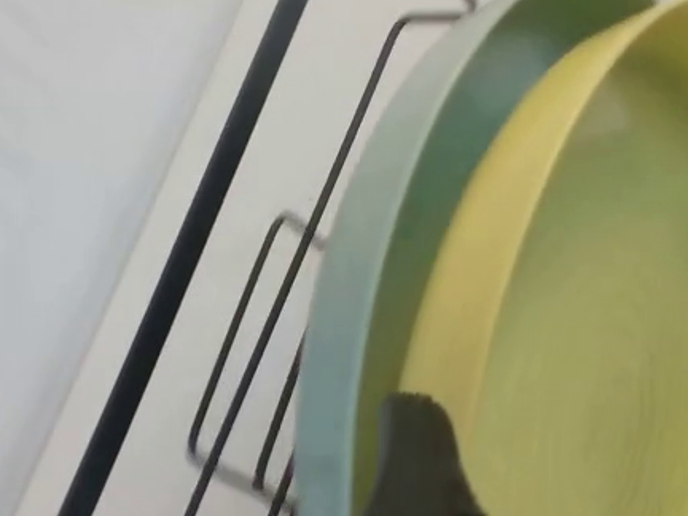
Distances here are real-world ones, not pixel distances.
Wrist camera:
Straight-line distance, the spot at pixel (211, 16) to the spot at pixel (153, 110): 72 millimetres.
The vector from the spot at pixel (131, 107) to the spot at pixel (104, 255) has a length of 81 millimetres.
Straight-line distance, the spot at pixel (101, 120) to the spot at pixel (67, 266): 78 millimetres.
The depth of the spot at pixel (56, 51) is 470 millimetres.
The spot at pixel (211, 16) appears at a camera distance of 561 millimetres.
From the lens, the spot at pixel (153, 110) is about 529 millimetres away.
The distance from the camera to the spot at pixel (67, 266) is 490 millimetres.
The estimated depth of the spot at pixel (104, 255) from the camera is 510 millimetres.
